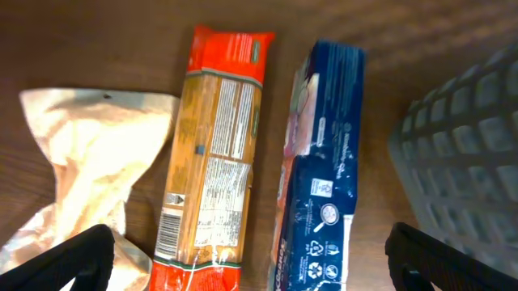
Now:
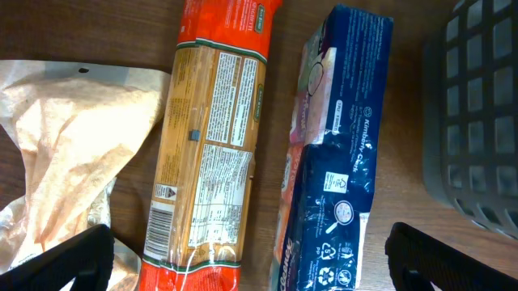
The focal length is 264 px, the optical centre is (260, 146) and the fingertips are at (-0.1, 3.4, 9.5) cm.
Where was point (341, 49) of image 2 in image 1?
[323, 75]
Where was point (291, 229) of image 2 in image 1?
[284, 231]
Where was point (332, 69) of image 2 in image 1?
[315, 92]
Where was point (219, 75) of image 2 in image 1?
[221, 99]
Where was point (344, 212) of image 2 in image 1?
[330, 214]
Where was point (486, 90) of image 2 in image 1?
[449, 108]
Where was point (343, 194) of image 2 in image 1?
[329, 198]
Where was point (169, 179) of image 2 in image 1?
[178, 188]
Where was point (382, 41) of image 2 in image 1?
[357, 68]
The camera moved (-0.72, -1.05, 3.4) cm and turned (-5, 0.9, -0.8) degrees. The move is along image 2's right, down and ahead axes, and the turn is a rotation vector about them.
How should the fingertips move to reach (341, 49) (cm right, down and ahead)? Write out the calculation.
Match in image 1: (323, 75)
Lens distortion: small
With the camera's turn undone = (323, 75) rotated by (5, -0.9, 0.8) degrees = (321, 51)
Parallax in x = 321 - 341 = -20 px
Pixels from centre = 321 - 260 = 61 px
Depth = (focal length * move right - pixels from centre * move ahead) / parallax = (264 * (-0.72) - 61 * 3.4) / (-20) = (-190.08 - 207.4) / (-20) = -397.48 / (-20) = 19.9 cm
Right of the camera = (x - centre x) * depth / focal length = (341 - 260) * 19.9 / 264 = 6.1 cm
Down from the camera = (y - centre y) * depth / focal length = (49 - 146) * 19.9 / 264 = -7.3 cm
Offset = (right, down, depth) - fingertips = (6.1, -7.3, 19.9) - (-0.1, 3.4, 9.5) = (6.2, -10.7, 10.4) cm
Between the fingers? no
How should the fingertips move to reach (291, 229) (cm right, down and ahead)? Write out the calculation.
Match in image 1: (284, 231)
Lens distortion: small
With the camera's turn undone = (284, 231) rotated by (5, -0.9, 0.8) degrees = (278, 206)
Parallax in y = 206 - 229 = -23 px
Pixels from centre = 206 - 146 = 60 px
Depth = (focal length * move down - pixels from centre * move ahead) / parallax = (264 * (-1.05) - 60 * 3.4) / (-23) = (-277.2 - 204) / (-23) = -481.2 / (-23) = 20.9 cm
Right of the camera = (x - centre x) * depth / focal length = (291 - 260) * 20.9 / 264 = 2.5 cm
Down from the camera = (y - centre y) * depth / focal length = (229 - 146) * 20.9 / 264 = 6.6 cm
Offset = (right, down, depth) - fingertips = (2.5, 6.6, 20.9) - (-0.1, 3.4, 9.5) = (2.6, 3.2, 11.4) cm
Between the fingers? no
